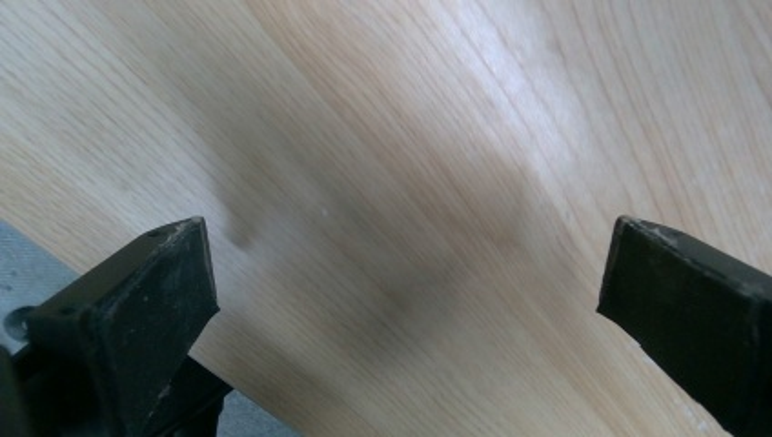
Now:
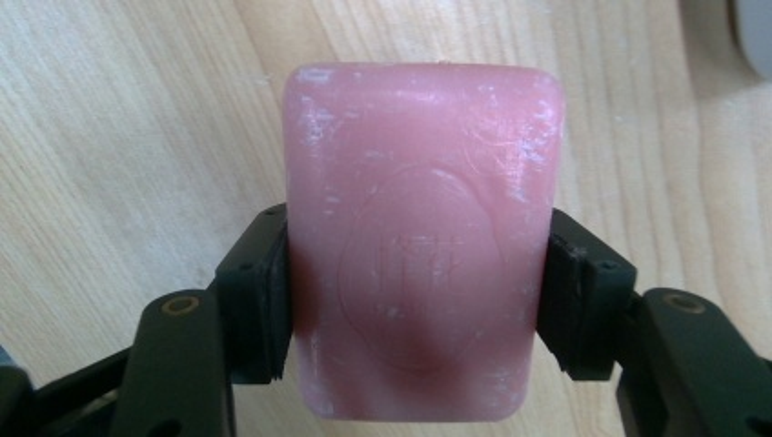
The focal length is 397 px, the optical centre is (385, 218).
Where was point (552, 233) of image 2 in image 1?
on the gripper
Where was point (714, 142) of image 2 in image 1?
out of view
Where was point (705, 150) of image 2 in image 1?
out of view
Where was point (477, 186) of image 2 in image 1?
out of view
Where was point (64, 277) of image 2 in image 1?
out of view
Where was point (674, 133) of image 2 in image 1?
out of view
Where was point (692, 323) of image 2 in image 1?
on the gripper
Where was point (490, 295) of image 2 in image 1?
out of view
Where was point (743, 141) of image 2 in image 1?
out of view
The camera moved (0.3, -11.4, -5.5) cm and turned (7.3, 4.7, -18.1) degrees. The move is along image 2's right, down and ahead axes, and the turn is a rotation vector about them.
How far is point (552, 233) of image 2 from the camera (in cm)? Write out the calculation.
In image 1: it moves with the camera, so can't triangulate
Estimated depth ≈ 7.5 cm
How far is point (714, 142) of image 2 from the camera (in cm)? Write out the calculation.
In image 1: out of view, so can't triangulate
Estimated depth ≈ 12.8 cm
